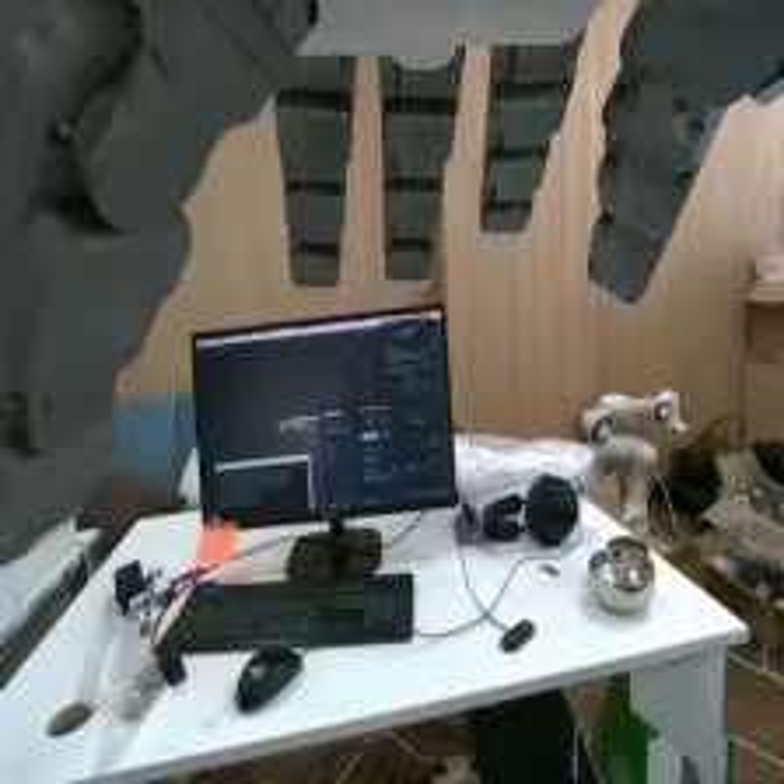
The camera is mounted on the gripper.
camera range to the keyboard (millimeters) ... 868
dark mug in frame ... NO
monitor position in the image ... (x=323, y=421)
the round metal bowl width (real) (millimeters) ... 101
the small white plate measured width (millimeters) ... no small white plate visible
